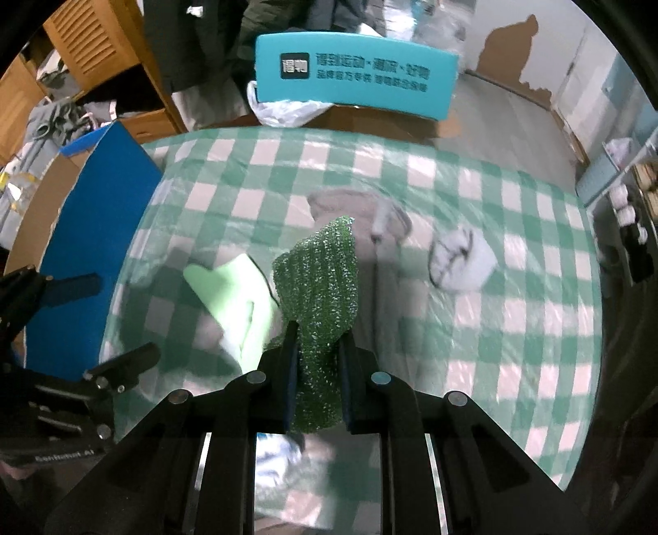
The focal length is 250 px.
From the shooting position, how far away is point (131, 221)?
0.809ft

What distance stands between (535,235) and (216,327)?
363 millimetres

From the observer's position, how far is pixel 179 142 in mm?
294

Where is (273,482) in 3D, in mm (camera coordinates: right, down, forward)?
(-32, 152, 128)

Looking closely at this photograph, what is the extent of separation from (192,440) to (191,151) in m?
0.33

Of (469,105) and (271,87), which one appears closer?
(271,87)

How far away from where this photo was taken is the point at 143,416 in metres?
0.18

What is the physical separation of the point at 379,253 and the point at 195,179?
230 mm

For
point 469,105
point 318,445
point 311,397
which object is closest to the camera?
point 311,397

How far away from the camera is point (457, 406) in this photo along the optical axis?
58mm

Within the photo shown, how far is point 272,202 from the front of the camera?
260mm

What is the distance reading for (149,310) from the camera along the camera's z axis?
0.718ft

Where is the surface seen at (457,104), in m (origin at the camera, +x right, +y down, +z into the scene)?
(0.623, -0.724, 0.838)

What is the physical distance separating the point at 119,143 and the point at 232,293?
22.0 centimetres

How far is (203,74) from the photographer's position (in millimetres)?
410

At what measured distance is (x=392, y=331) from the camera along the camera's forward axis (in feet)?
0.63

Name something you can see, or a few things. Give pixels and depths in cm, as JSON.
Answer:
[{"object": "rolled grey sock", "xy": [461, 259], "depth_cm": 19.4}, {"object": "green knitted cloth", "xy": [319, 284], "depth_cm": 12.1}, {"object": "grey garment", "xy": [383, 264], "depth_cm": 19.0}, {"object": "light green cloth", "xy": [235, 301], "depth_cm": 22.5}]

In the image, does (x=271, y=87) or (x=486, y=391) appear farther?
(x=271, y=87)
